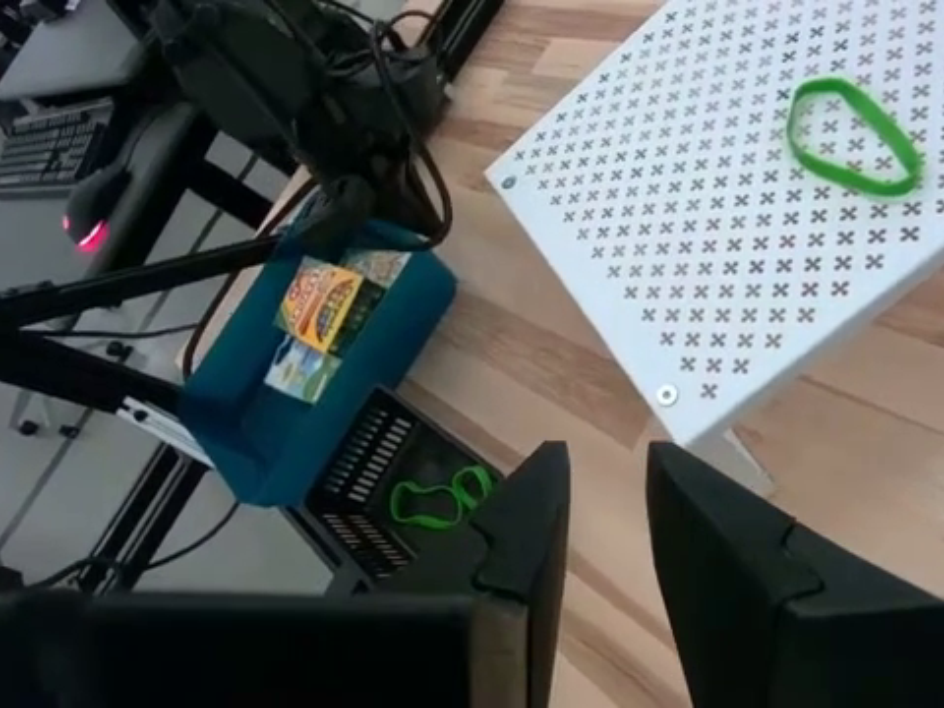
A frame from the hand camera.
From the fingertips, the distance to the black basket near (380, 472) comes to 424 millimetres.
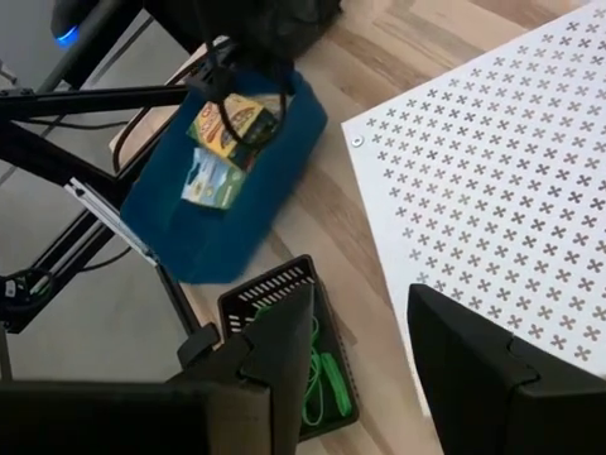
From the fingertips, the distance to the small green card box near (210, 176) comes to 447 millimetres.
